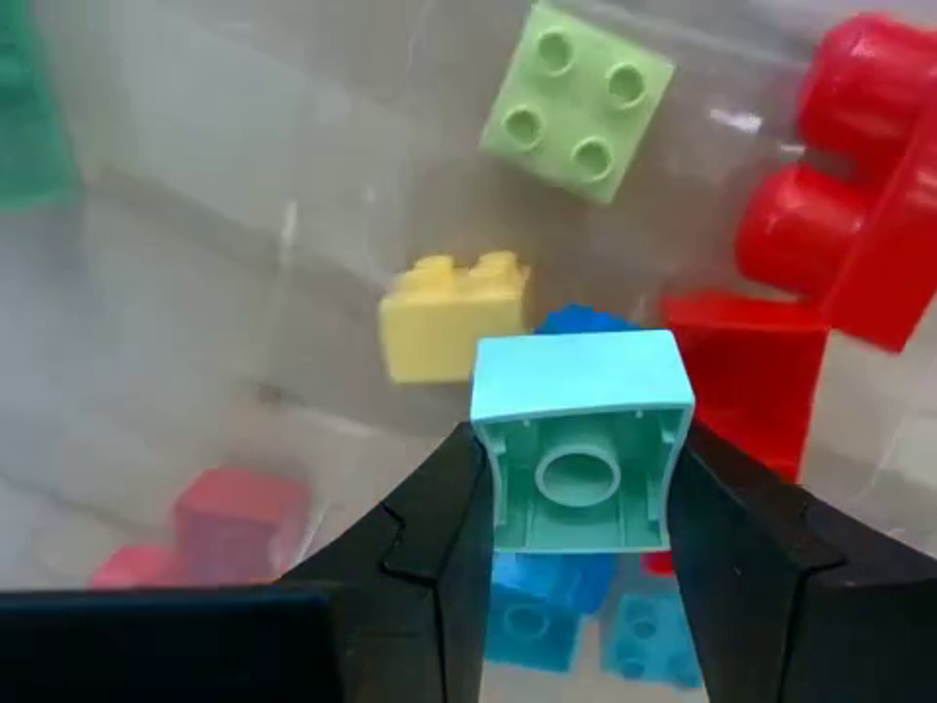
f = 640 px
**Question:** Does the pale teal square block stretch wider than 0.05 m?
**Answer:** no

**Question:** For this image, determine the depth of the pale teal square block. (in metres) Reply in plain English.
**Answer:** The estimated depth of the pale teal square block from the camera is 0.095 m.

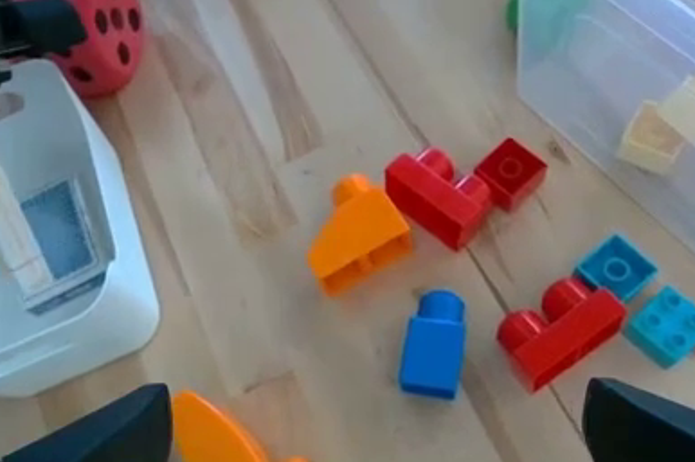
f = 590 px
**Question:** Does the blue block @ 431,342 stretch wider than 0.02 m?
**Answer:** yes

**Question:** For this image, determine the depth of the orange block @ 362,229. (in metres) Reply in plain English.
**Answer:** The estimated depth of the orange block @ 362,229 from the camera is 0.355 m.

